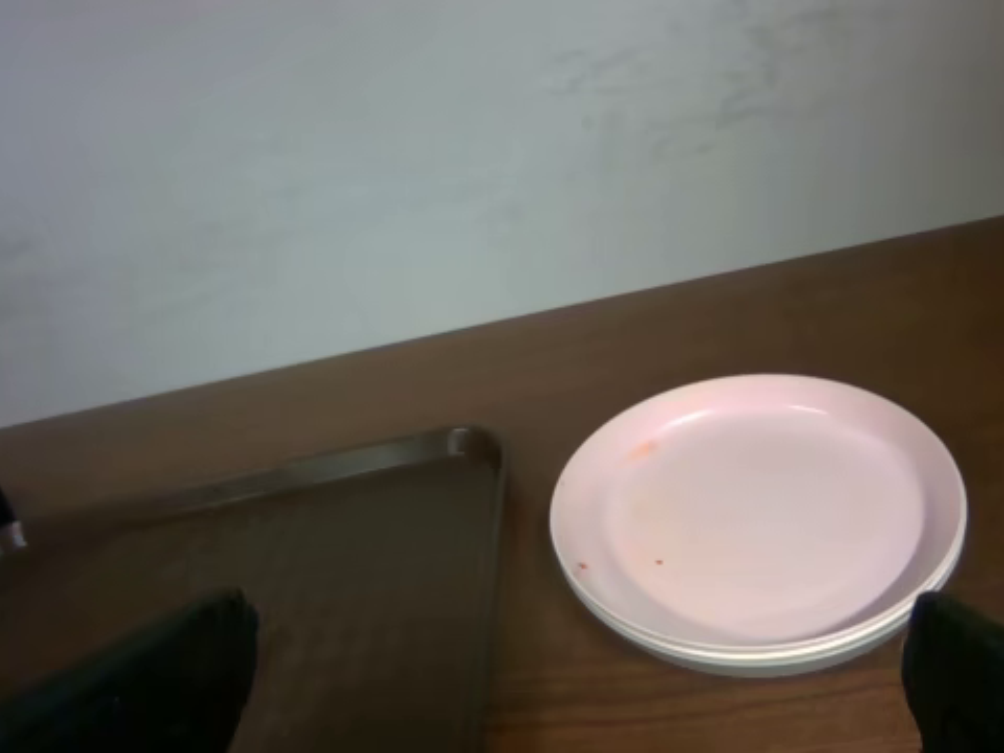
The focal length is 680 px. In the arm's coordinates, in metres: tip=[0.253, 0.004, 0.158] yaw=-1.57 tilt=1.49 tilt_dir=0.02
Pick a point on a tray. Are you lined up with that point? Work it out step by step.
Tray: pixel (352, 534)
Going straight down, the gripper lands: below the picture
Gap right in the picture ≈ -0.181 m
Gap up in the picture ≈ 0.242 m
Picture right, in the arm's axes = (cos(yaw), sin(yaw)) = (cos(-1.57), sin(-1.57)) = (0.001, -1.000)
Picture up, in the arm's axes = (-sin(yaw), cos(yaw)) = (1.000, 0.001)
Move = gap right * picture right + gap up * picture up = -0.181 * (0.001, -1.000) + 0.242 * (1.000, 0.001) = (0.242, 0.181) m
Target = tip + move = (0.253, 0.004) + (0.242, 0.181) = (0.495, 0.185) m
Distance to move = sqrt(0.242^2 + 0.181^2) = 0.302 m
Lined up (within 0.02 m)? 0.302 >= 0.02, so no
